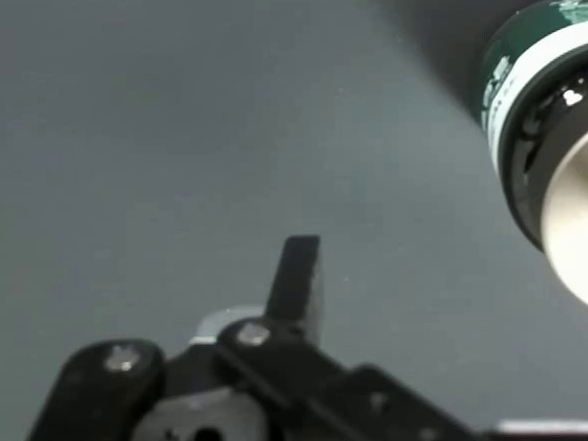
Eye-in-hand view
Which one's further back, point (501, 93) or point (79, 245)? Reply in plain English. -> Ranking point (501, 93) and point (79, 245) by depth, the farther comes out as point (79, 245).
Which one's further back, point (400, 346) or point (338, 52)? Reply in plain English. -> Ranking point (400, 346) and point (338, 52) by depth, the farther comes out as point (400, 346).
Which one's further back, point (439, 16) or point (117, 381)? Reply in plain English. -> Ranking point (439, 16) and point (117, 381) by depth, the farther comes out as point (439, 16).
What depth would a depth sensor at the camera report for point (361, 114)? Reply in plain English. -> From the viewpoint of this photo, point (361, 114) is 277mm away.
How much distance lies between point (117, 381) and point (501, 93), point to point? Reply in plain English. -> Going straight from point (117, 381) to point (501, 93) covers 149mm.
Estimate the true distance between point (400, 346) and point (361, 114). Reply in plain English. -> The vector from point (400, 346) to point (361, 114) has a length of 107mm.
